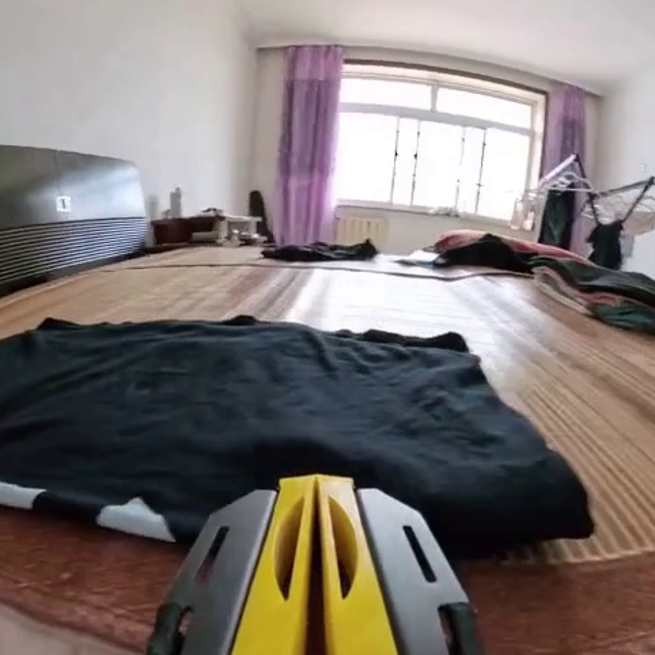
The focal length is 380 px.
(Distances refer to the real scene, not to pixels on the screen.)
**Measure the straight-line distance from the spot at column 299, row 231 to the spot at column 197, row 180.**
6.8ft.

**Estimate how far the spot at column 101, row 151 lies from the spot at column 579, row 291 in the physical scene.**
11.2ft.

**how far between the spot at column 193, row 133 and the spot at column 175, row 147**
1.6ft.

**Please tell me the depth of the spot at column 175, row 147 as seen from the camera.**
13.0ft.

